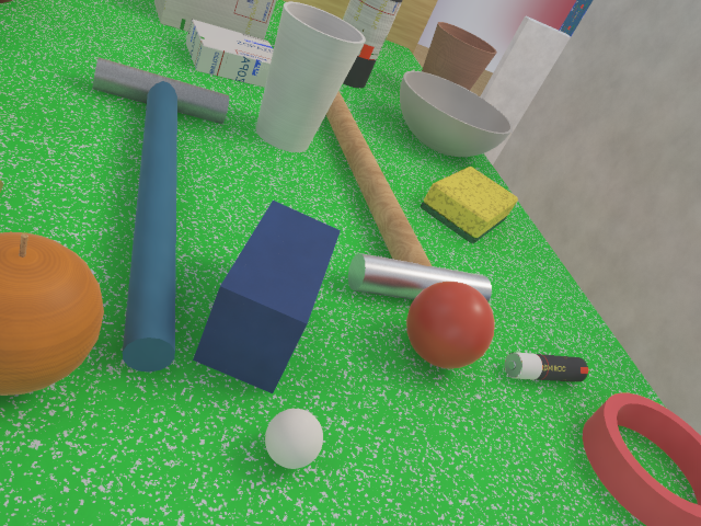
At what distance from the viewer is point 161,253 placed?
1.103 feet

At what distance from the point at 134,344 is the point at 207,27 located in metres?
0.468

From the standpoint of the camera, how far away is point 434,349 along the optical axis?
0.368m

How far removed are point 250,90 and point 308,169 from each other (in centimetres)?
14.9

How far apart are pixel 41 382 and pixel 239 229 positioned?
7.98 inches

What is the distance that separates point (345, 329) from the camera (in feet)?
1.279

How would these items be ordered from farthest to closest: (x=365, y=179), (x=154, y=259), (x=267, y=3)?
1. (x=267, y=3)
2. (x=365, y=179)
3. (x=154, y=259)

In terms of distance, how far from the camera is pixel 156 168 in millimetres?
402

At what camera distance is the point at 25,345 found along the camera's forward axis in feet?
0.757

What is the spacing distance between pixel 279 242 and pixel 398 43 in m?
0.827

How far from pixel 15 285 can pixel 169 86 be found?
319 millimetres

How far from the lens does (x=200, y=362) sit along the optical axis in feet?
1.046

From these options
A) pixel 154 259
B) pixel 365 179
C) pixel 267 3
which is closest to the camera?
pixel 154 259

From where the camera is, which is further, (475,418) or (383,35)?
(383,35)

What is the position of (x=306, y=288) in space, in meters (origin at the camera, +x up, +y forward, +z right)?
(-0.014, 0.316, -0.023)

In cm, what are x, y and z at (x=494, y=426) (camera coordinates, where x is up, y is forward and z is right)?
(-10.2, 37.4, 9.0)

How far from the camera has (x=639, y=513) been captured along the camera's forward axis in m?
0.359

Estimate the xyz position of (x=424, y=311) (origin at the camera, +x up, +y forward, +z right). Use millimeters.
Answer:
(-30, 371, 46)

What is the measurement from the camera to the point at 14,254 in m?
0.239

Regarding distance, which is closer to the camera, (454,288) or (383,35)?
(454,288)

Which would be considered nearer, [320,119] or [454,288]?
[454,288]

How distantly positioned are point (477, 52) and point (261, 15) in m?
0.282

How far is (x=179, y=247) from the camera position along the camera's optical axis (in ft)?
1.271
